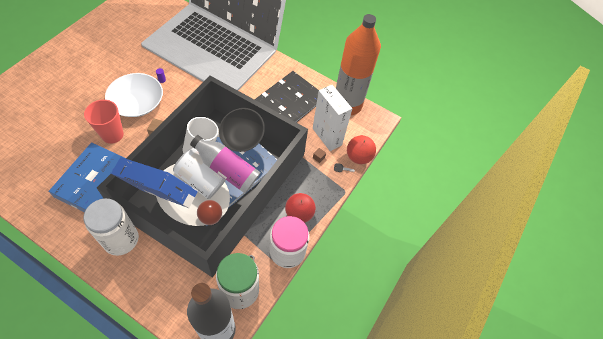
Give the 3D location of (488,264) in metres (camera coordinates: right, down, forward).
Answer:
(0.292, 0.149, 0.693)

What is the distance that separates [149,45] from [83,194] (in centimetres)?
52.1

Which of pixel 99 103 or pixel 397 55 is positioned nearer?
pixel 99 103

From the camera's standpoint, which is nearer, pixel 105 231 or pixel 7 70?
pixel 105 231

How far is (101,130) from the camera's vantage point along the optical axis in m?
1.097

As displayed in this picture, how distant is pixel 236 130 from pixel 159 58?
0.417 m

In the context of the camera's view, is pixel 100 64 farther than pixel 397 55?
No

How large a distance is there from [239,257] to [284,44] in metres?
1.931

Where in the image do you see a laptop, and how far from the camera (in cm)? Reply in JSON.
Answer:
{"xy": [220, 38], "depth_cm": 137.0}

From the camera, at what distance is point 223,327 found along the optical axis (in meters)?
0.800

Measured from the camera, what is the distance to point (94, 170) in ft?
3.555

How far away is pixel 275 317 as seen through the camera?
1811 mm

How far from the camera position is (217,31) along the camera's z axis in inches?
54.57

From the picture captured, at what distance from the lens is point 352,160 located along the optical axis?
3.808 ft

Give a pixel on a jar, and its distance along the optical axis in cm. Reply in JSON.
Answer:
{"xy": [238, 280], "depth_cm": 87.3}

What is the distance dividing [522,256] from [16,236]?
2242 millimetres

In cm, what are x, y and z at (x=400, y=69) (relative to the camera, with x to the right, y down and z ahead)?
(57.1, -57.9, 256.7)

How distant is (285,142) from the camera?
1.170 metres

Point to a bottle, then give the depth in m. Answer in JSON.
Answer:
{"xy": [359, 63], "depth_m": 1.093}

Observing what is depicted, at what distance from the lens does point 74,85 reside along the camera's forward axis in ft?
4.112
